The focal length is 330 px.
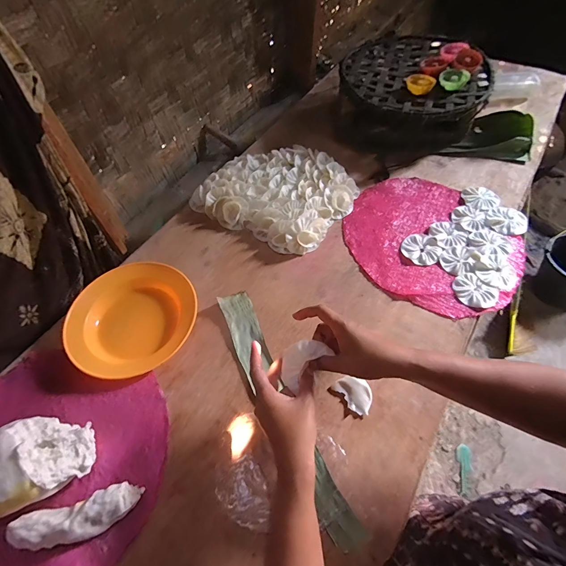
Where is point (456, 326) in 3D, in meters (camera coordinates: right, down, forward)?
(0.305, 0.077, 0.577)

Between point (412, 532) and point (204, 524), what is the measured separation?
26.4 centimetres

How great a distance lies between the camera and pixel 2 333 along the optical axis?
0.553m

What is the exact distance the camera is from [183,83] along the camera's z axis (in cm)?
82.2

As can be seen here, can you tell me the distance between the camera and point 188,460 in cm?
47.1

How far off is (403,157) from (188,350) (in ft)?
2.368

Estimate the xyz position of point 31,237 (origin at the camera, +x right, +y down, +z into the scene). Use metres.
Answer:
(-0.411, -0.075, 0.537)

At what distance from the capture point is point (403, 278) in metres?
0.631

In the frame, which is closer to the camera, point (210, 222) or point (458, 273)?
point (458, 273)

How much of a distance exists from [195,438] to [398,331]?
0.372 meters

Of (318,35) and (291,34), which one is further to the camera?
(318,35)

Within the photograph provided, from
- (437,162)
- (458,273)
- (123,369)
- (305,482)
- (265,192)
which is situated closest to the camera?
(305,482)

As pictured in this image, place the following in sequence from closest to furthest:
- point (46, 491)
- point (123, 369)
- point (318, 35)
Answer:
point (46, 491)
point (123, 369)
point (318, 35)

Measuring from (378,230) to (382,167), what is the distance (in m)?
0.211

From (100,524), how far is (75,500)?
0.056 metres

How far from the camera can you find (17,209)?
498 millimetres

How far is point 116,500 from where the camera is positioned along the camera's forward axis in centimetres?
41.5

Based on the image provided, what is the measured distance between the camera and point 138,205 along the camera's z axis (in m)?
0.873

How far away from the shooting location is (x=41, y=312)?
1.971 feet

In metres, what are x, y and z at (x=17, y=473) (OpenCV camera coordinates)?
(-0.317, 0.227, 0.391)

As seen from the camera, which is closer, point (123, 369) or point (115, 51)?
point (123, 369)

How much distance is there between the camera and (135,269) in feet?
2.055

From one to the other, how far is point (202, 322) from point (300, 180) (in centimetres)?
39.3
